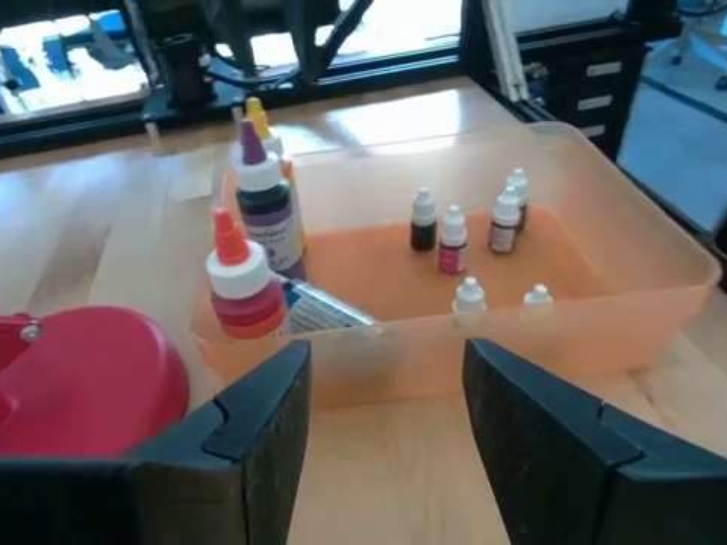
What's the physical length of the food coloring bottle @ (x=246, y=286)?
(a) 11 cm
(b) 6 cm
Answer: (b) 6 cm
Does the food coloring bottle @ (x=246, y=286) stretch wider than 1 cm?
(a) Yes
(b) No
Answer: (a) Yes
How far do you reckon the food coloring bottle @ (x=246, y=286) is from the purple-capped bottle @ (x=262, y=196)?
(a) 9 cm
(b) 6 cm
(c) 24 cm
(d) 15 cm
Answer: (a) 9 cm
